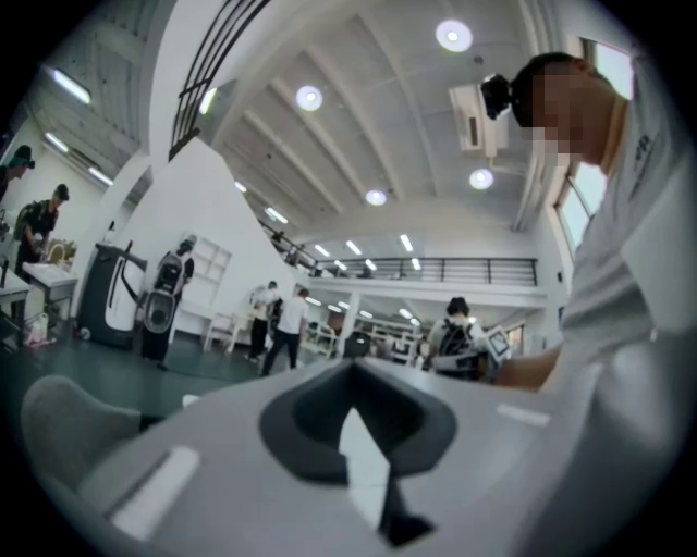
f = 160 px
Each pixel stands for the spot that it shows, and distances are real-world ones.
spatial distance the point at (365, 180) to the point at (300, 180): 257.3 cm.
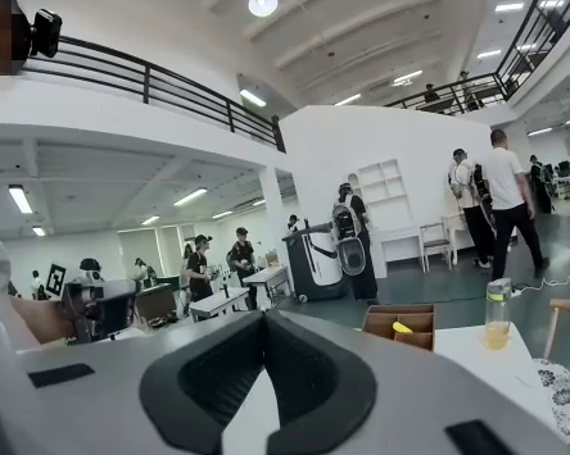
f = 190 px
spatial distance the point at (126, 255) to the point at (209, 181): 416.5 cm.
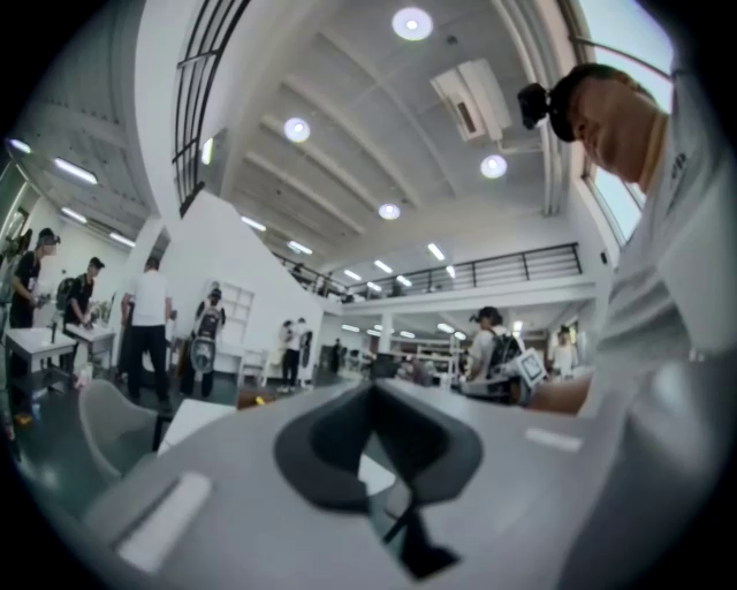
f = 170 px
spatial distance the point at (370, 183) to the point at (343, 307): 455.9 cm.
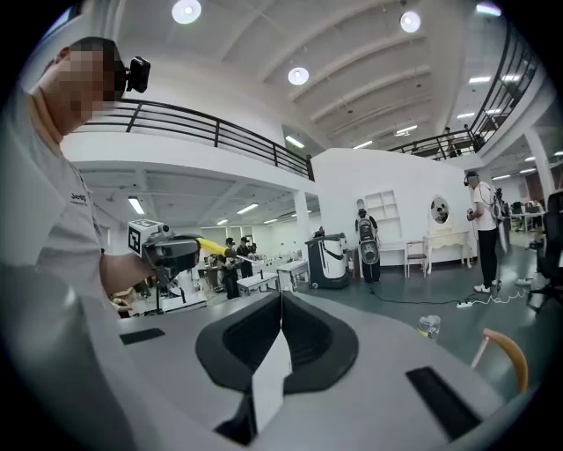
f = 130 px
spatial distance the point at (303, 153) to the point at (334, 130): 187.2 cm.
